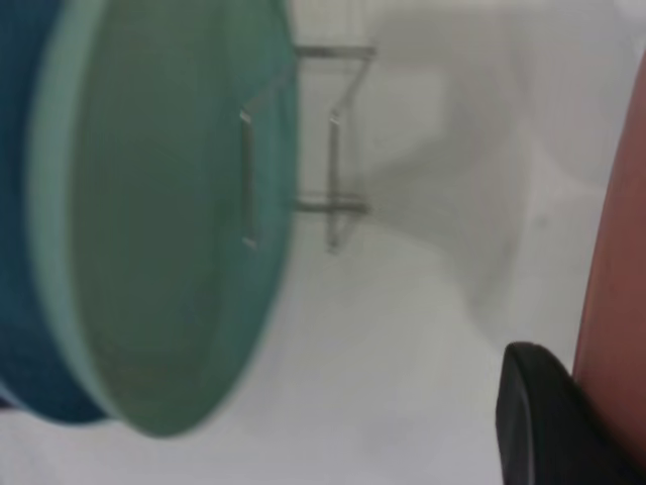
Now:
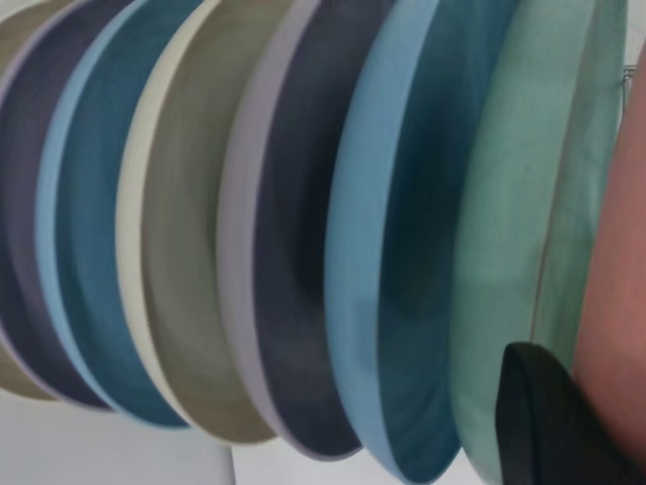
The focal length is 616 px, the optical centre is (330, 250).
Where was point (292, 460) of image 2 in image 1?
[47, 441]
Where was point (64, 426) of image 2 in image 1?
out of view
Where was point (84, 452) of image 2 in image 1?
out of view
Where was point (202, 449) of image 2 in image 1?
out of view
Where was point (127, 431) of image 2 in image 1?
out of view
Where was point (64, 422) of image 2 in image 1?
out of view
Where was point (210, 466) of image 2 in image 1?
out of view
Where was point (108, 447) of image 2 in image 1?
out of view
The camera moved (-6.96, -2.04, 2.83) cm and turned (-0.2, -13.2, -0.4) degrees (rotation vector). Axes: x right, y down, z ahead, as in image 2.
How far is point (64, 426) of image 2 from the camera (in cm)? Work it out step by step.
Same point in image 1: out of view, so can't triangulate
Depth by eye: about 45.0 cm
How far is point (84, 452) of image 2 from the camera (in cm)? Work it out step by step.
Same point in image 1: out of view, so can't triangulate
Depth by eye: about 46.0 cm
